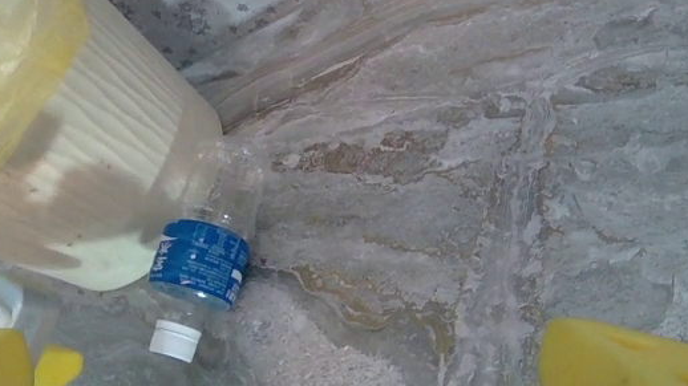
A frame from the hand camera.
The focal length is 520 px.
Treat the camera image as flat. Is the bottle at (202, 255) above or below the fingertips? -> above
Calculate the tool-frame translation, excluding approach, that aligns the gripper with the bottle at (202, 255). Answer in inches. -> left: 2.0in / down: 5.4in
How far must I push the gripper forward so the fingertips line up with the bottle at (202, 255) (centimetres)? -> 21.3cm
